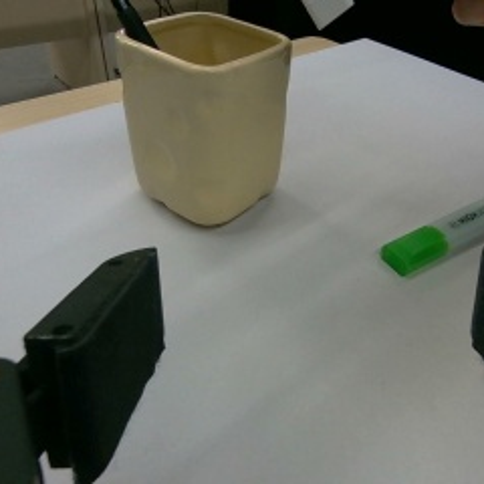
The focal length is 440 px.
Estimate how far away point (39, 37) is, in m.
1.44
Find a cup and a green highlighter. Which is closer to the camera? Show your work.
Cup: at (204, 85), depth ~ 23.8 cm
Green highlighter: at (480, 218), depth ~ 31.8 cm
Depths: 23.8 < 31.8
Closer to the camera: cup
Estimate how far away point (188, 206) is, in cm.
29.3
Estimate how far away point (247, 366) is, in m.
0.23
